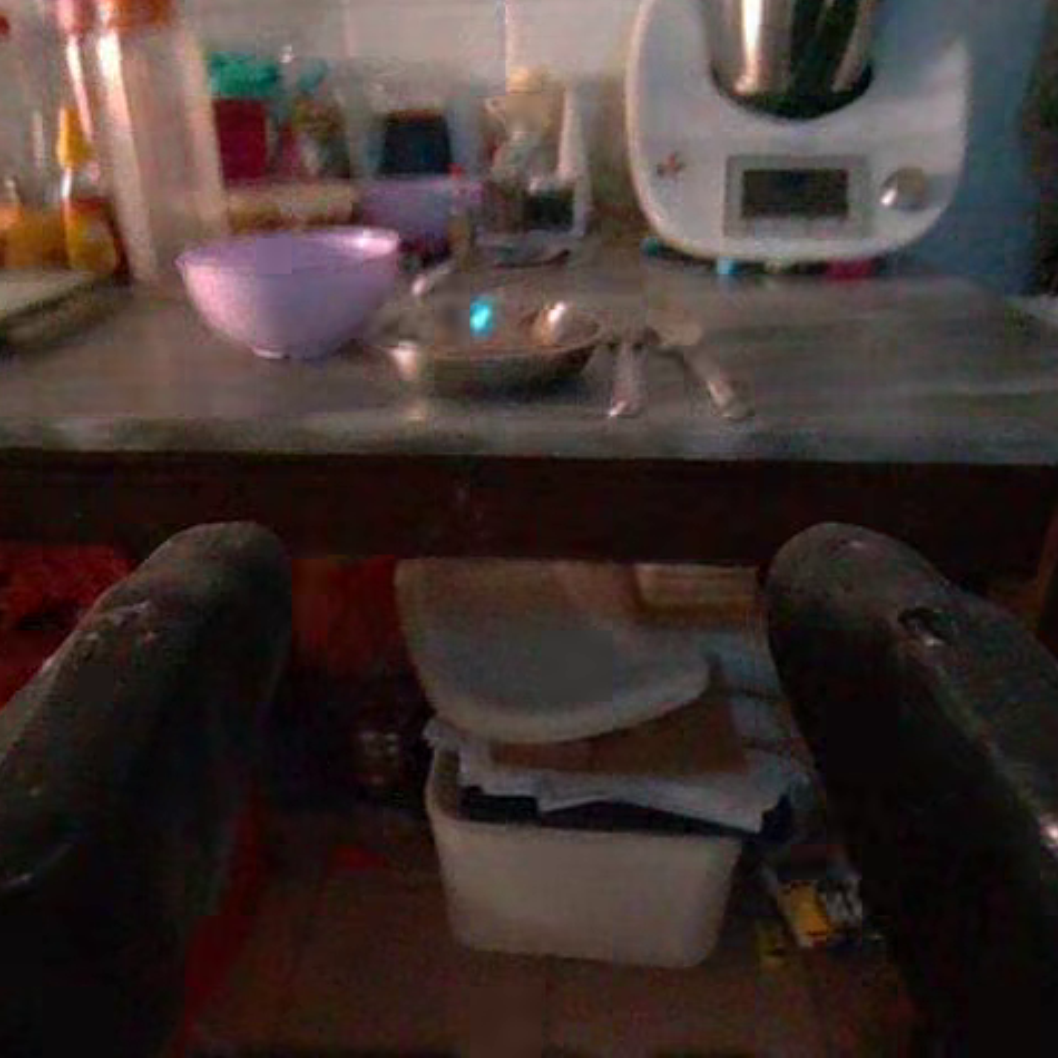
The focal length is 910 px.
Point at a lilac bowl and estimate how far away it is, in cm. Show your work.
Pixel: (288, 295)
Edge pixels: (195, 304), (395, 287)
Span in the image = √((395 − 195)² + (304 − 287)²) = 201 px
True span ≈ 12.9 cm
Depth = focal length × true span ÷ span in the image = 910 × 12.9 ÷ 201 = 58.4 cm
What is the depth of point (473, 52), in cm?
100.5
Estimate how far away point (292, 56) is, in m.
1.024
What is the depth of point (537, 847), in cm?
91.3
